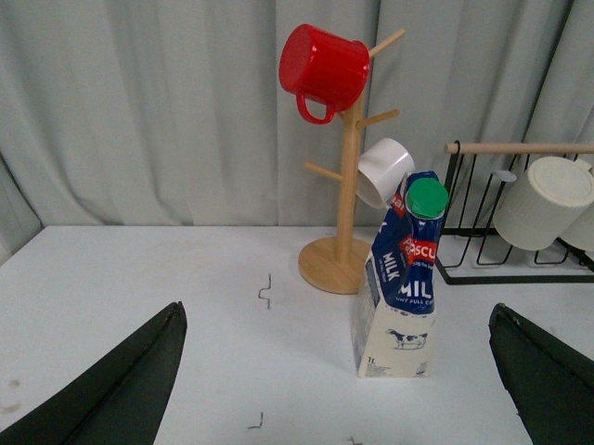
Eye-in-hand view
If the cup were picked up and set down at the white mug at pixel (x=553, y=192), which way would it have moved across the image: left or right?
right
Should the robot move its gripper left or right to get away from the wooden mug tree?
left
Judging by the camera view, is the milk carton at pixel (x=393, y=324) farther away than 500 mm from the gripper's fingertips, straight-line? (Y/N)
N
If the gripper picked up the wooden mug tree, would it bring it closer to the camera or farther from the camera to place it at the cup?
closer
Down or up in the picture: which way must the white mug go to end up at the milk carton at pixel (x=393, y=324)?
down
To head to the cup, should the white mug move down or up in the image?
up
